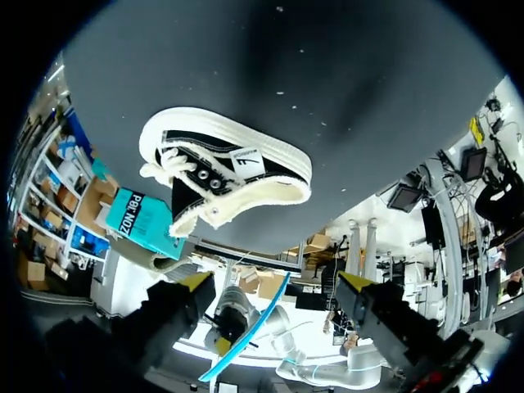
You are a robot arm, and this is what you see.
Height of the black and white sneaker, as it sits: 12.7 cm
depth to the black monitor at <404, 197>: 83.6 cm
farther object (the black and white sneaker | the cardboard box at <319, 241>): the cardboard box
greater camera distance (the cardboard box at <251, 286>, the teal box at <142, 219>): the cardboard box
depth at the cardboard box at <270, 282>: 167.5 cm
